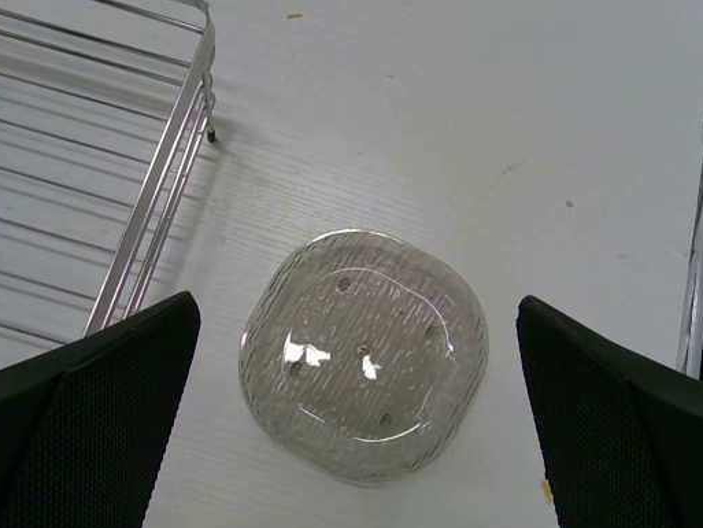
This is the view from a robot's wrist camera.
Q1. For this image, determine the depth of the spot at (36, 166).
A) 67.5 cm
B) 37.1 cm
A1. B

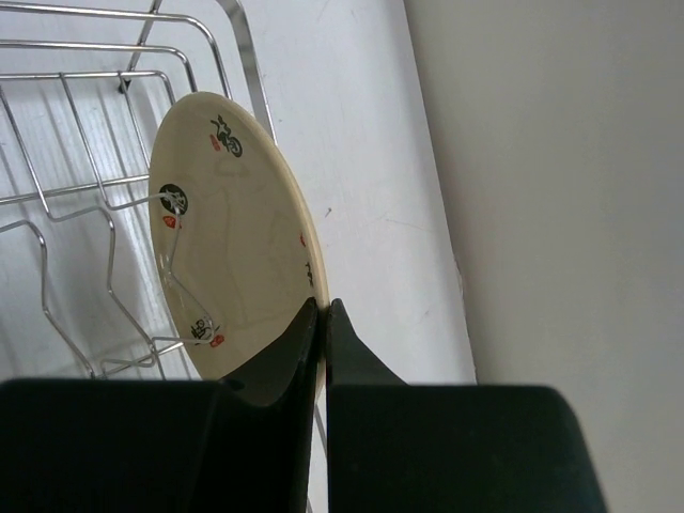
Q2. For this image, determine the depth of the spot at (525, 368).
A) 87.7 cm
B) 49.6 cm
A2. B

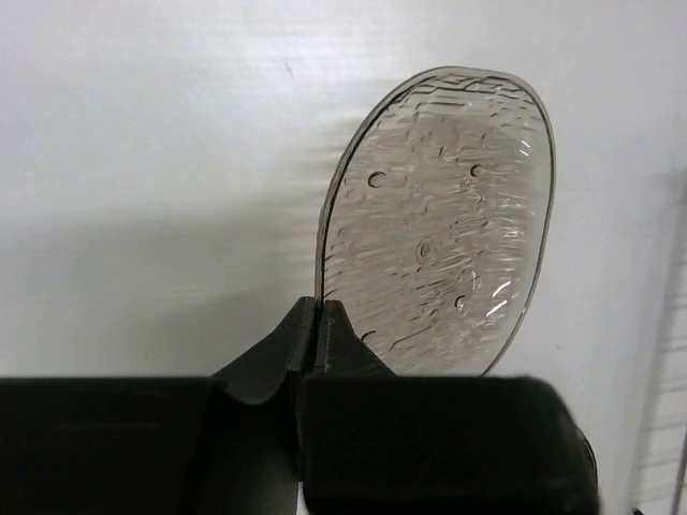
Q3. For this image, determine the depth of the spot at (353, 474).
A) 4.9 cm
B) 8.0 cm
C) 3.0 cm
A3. C

